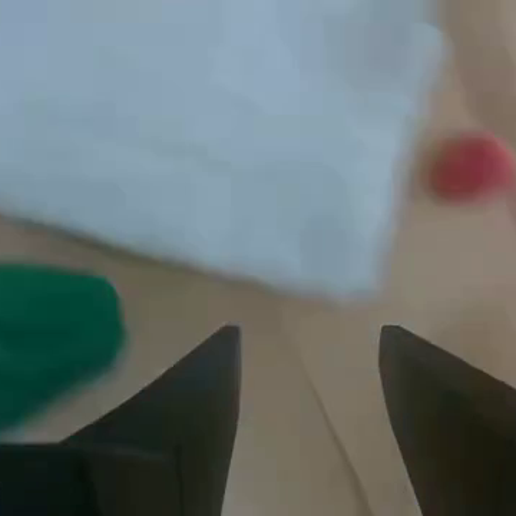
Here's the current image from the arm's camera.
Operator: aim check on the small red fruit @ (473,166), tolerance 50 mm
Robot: Nope
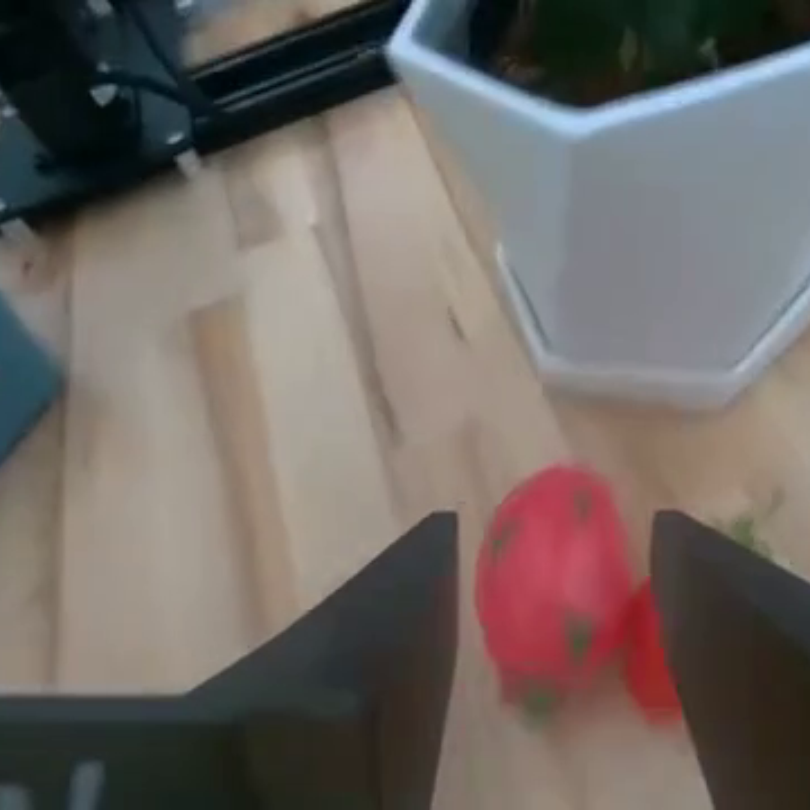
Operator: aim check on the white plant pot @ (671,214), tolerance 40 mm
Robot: Nope
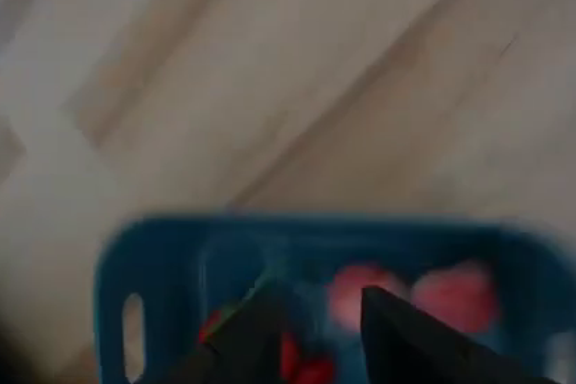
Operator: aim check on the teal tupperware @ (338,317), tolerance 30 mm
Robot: Nope
